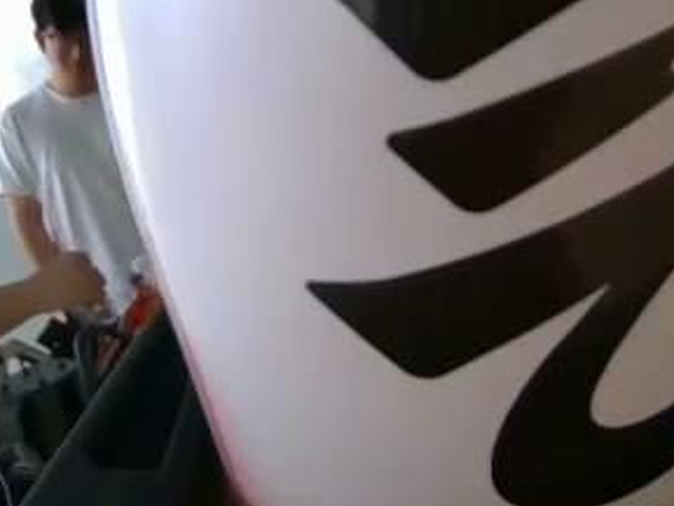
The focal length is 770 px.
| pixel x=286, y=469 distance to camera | 73 mm |
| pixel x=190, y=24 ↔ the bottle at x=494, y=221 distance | 25 mm |
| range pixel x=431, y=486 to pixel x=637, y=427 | 19 mm |
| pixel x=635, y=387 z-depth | 63 mm |
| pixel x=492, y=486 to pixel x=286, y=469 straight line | 20 mm |
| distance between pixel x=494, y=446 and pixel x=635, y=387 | 13 mm |
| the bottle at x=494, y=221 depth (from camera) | 55 mm |
